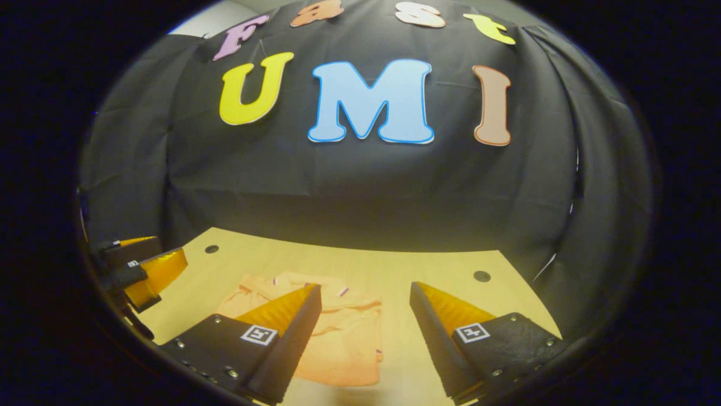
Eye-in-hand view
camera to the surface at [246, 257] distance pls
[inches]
about 18.4 in
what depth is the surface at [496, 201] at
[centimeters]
about 51.2 cm
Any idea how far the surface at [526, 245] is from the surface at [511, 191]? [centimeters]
about 25.8 cm
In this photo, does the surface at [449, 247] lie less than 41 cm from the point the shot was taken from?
no
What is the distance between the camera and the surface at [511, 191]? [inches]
about 19.4 in
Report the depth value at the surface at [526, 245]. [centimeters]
about 50.5 cm
